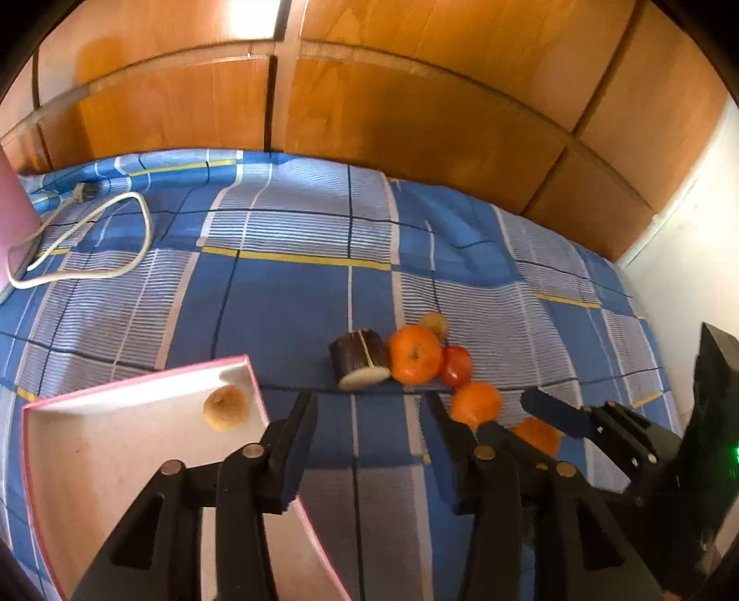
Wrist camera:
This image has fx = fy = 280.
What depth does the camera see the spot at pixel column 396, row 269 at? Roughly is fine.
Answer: Looks like 24 centimetres.
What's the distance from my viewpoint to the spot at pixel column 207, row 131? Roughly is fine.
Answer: That's 23 centimetres.
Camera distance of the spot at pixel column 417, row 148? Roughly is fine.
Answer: Its depth is about 29 centimetres.
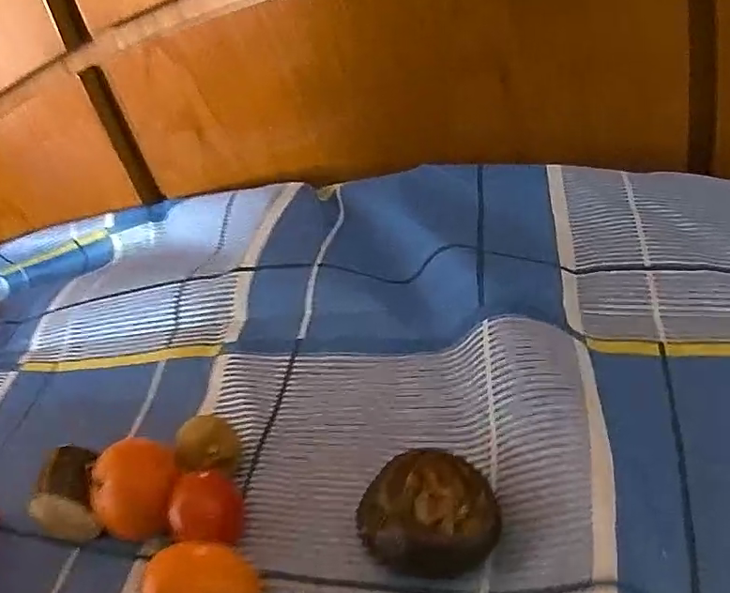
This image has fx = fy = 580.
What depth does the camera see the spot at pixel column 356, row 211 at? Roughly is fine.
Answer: Looks like 33 centimetres.
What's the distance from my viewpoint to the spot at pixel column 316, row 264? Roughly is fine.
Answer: That's 29 centimetres.
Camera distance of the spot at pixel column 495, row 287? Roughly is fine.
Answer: Its depth is about 23 centimetres.
